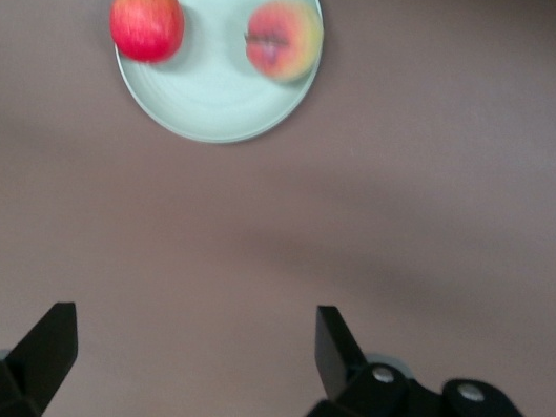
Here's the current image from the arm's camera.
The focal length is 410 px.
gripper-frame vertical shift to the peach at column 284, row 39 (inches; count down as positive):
-6.1
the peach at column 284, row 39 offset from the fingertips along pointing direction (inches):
9.9
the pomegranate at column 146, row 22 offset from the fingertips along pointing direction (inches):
9.6
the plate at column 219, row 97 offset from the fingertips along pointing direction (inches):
12.7
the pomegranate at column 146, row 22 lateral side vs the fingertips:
left
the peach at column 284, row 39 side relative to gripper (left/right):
right
